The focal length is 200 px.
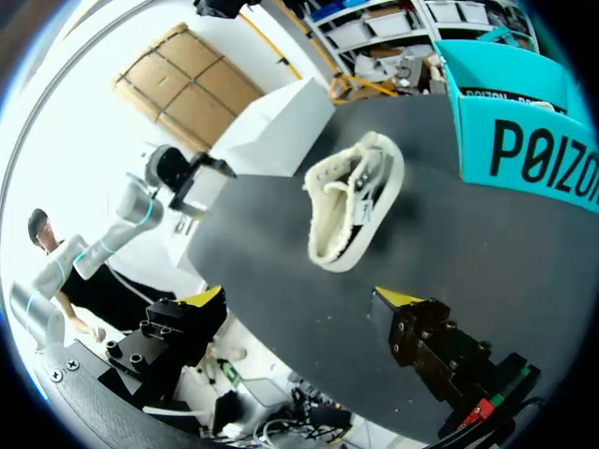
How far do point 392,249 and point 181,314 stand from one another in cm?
27.4

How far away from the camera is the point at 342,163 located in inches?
12.16

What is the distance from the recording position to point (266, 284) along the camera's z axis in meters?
0.38

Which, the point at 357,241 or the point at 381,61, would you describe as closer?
the point at 357,241

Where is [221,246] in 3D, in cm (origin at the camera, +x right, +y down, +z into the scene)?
(-23.0, 7.2, 55.4)

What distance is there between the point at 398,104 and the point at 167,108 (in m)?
1.45

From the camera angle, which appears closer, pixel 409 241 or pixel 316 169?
pixel 409 241

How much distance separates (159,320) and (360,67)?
9.029 ft

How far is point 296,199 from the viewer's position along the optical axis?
45.2cm

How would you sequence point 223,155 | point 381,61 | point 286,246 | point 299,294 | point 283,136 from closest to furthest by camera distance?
1. point 299,294
2. point 286,246
3. point 283,136
4. point 223,155
5. point 381,61

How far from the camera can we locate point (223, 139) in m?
0.69

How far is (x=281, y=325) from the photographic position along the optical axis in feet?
1.02

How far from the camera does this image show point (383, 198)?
0.29 m

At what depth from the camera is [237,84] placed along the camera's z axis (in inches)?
52.12

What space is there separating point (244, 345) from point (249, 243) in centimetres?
111.3

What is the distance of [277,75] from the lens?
165.0 cm

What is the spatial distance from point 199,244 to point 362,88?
7.706 ft

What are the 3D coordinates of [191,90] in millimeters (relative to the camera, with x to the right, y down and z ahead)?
(-818, -1000, 1096)

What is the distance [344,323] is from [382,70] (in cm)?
255.4

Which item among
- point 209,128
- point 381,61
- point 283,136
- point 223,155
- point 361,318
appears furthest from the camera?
point 381,61

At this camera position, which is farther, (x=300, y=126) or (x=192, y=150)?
(x=192, y=150)

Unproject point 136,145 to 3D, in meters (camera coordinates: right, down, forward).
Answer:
(-1.195, -0.562, 1.007)

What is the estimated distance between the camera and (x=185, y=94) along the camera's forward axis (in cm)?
107.7
